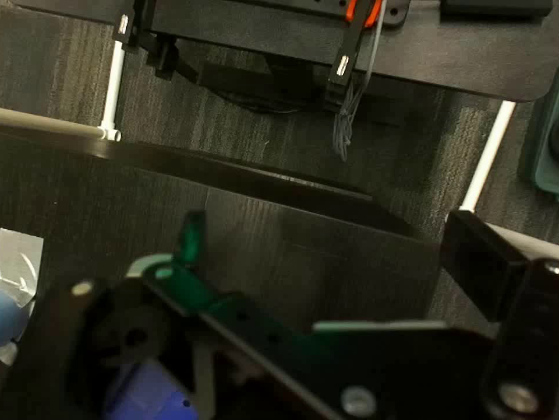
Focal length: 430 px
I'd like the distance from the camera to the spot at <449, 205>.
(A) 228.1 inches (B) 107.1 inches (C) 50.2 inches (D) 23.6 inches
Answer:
(C) 50.2 inches
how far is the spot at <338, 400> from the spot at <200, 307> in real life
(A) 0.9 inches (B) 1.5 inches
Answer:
(B) 1.5 inches
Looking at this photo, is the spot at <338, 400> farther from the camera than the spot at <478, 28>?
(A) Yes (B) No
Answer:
(B) No
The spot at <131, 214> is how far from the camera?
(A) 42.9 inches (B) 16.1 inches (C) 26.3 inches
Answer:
(B) 16.1 inches
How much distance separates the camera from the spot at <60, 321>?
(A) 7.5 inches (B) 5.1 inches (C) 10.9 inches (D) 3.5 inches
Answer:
(D) 3.5 inches
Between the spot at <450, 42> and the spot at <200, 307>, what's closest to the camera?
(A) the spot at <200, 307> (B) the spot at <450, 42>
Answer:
(A) the spot at <200, 307>
